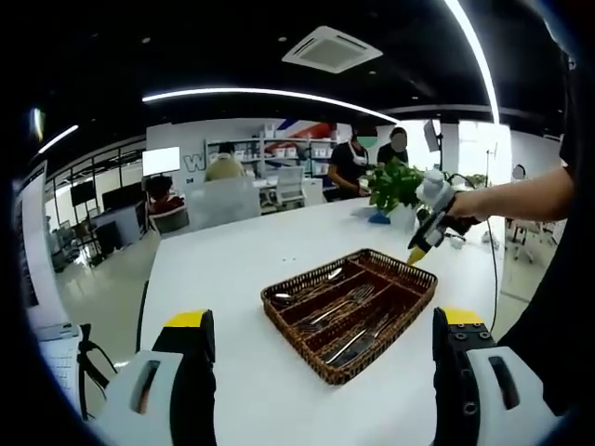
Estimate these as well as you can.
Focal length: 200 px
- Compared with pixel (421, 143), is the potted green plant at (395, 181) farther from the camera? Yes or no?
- No
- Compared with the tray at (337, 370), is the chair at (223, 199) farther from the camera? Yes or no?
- Yes
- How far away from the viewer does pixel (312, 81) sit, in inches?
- About 117.2 in
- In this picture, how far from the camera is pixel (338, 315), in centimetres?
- About 38.2 cm
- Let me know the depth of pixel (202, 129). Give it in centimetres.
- About 373.4 cm
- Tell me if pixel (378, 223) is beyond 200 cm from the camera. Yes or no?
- No
